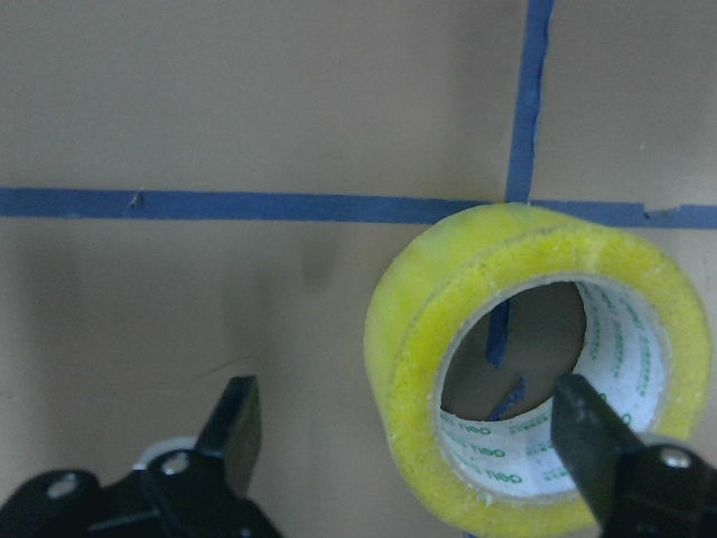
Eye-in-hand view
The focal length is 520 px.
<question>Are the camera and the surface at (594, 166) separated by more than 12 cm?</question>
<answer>Yes</answer>
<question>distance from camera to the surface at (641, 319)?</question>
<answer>Approximately 17.1 cm</answer>
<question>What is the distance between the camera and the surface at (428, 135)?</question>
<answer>Approximately 18.8 cm</answer>
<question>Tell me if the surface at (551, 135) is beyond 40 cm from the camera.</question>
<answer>No</answer>
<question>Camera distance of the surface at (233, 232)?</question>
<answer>Approximately 18.7 cm</answer>
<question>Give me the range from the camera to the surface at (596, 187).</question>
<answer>Approximately 20.3 cm</answer>
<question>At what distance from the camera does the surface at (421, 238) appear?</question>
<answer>Approximately 19.1 cm</answer>
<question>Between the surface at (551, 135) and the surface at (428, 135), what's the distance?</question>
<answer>Approximately 4.7 cm</answer>
